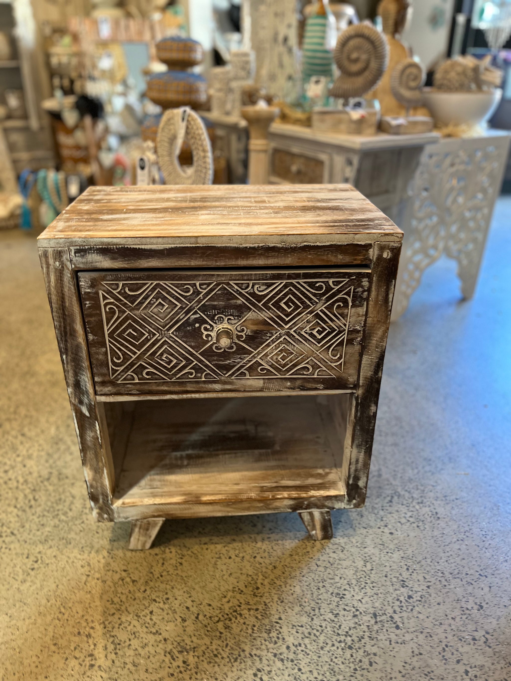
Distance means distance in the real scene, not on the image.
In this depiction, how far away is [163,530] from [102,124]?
9.20 ft

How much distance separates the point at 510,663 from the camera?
93 centimetres

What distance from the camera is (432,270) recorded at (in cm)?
273

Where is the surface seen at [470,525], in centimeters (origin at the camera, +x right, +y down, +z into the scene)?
(50, 43, 121)

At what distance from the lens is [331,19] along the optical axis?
5.95 ft

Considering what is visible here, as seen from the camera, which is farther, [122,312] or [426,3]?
[426,3]

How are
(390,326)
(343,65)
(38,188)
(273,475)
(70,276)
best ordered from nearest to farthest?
(70,276)
(273,475)
(343,65)
(390,326)
(38,188)

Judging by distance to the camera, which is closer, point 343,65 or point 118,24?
point 343,65

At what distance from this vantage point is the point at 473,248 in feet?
7.40

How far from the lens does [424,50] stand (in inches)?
132

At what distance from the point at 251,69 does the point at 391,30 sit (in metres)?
0.56

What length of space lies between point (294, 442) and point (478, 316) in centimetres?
137

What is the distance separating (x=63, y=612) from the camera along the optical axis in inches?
39.9

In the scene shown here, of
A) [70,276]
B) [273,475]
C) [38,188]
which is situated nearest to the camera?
[70,276]

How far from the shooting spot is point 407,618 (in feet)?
3.30

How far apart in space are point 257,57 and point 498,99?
0.98m

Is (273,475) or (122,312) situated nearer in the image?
(122,312)

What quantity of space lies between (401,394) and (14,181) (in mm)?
3088

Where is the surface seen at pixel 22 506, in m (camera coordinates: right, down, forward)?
(-0.56, 0.40, 1.26)

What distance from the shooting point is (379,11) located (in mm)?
1997

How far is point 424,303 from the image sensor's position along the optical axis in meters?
2.35

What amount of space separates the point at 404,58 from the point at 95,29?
218 centimetres

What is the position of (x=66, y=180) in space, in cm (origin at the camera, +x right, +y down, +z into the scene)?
(-108, -92, 299)
